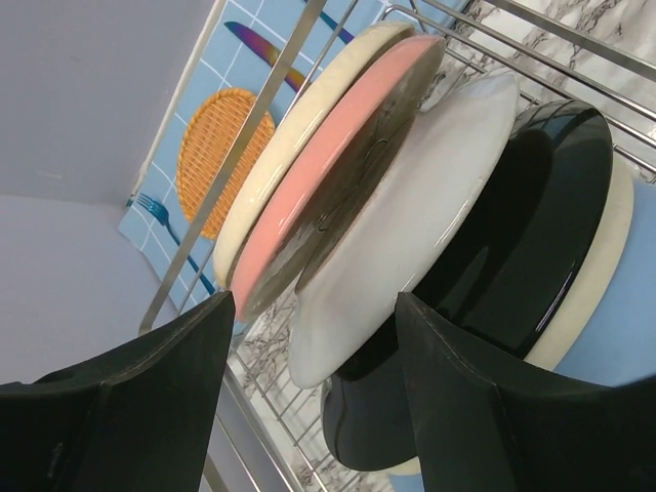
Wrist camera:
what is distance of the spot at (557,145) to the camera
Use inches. around 6.0 inches
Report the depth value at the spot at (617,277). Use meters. around 0.127 meters
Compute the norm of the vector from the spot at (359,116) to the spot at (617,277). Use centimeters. around 10.8 centimeters
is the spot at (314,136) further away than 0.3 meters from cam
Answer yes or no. no
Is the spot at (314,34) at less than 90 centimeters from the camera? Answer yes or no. yes
